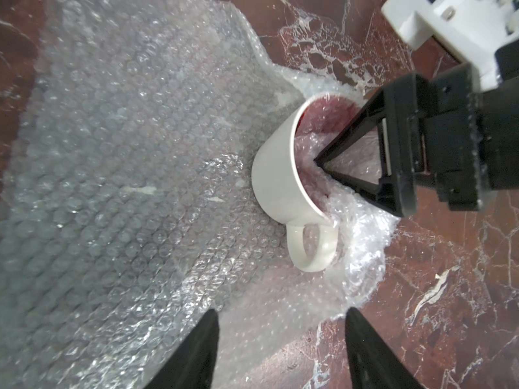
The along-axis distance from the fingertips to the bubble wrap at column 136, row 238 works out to 2.5 inches.
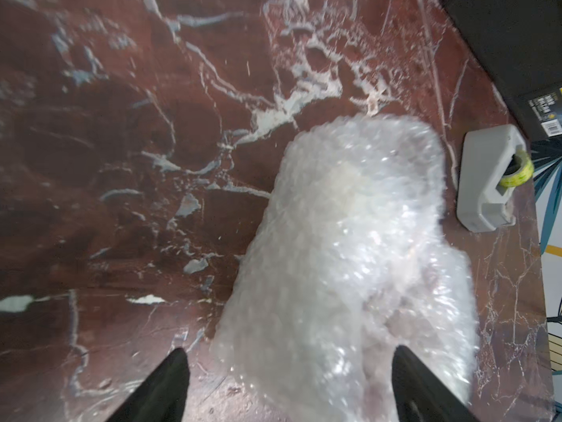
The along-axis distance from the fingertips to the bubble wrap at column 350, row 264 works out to 1.0 inches.
